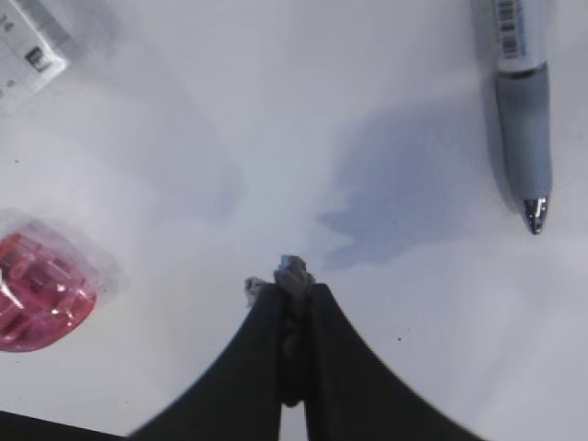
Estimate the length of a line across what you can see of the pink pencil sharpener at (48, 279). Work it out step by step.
True size ≈ 3.7 cm
Edges: (48, 241), (48, 344)
Size in pixels = 344 - 241 = 103 px
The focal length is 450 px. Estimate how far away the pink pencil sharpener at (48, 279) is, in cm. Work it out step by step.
Distance = focal length * true size / size in pixels = 450 * 3.7 / 103 = 16.2 cm
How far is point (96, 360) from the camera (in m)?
0.189
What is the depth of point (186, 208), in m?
0.150
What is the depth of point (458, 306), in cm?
17.2
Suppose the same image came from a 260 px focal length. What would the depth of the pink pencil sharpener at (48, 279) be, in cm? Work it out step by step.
Distance = focal length * true size / size in pixels = 260 * 3.7 / 103 = 9.3 cm
